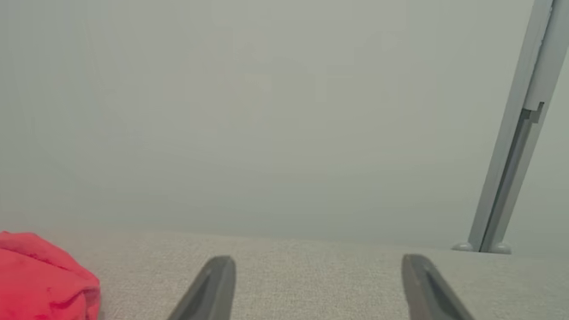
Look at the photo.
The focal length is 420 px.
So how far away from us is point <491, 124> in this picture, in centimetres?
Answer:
Looks like 67.7cm.
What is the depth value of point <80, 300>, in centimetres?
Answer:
I'd estimate 26.7cm.
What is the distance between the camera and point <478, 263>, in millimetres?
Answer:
Approximately 415mm.
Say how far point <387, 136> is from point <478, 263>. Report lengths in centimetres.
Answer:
About 31.1cm, straight-line.
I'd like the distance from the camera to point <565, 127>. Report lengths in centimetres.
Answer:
The depth is 67.6cm.
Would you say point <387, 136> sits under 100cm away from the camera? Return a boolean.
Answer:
true
